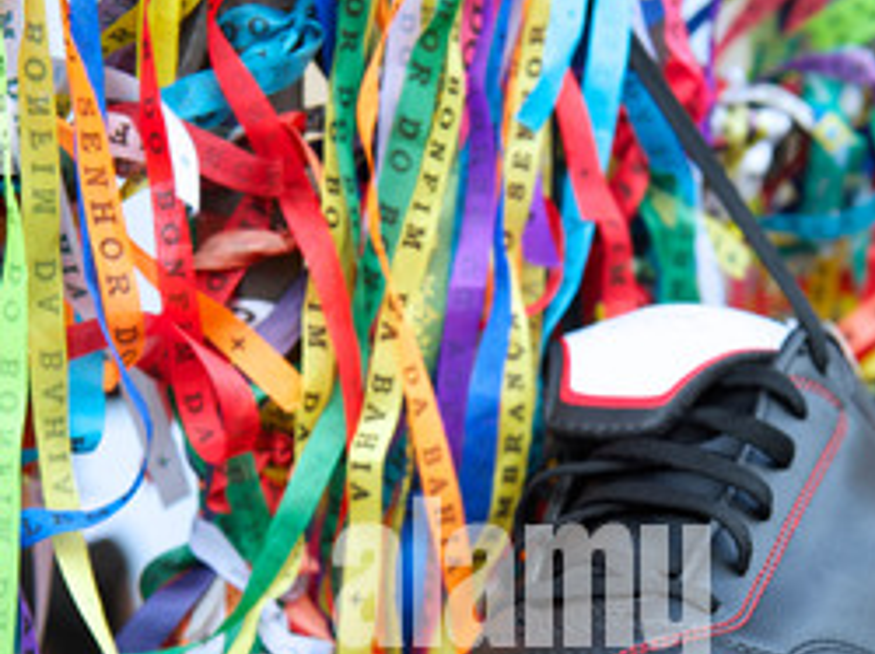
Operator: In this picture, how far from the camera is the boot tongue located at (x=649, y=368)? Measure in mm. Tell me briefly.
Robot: It's roughly 788 mm from the lens.
